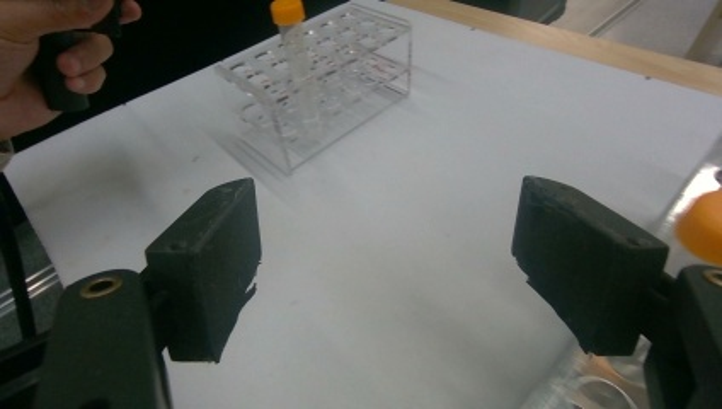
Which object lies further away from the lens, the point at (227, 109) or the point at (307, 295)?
the point at (227, 109)

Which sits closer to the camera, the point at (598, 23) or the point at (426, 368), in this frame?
the point at (426, 368)

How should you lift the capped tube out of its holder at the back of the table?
Grip it gently near the top and pull it straight up so it doesn't catch on the holder.

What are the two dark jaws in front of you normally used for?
They close together to grip and hold objects.

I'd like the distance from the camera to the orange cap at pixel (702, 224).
100 millimeters

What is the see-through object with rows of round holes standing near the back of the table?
A clear test tube rack

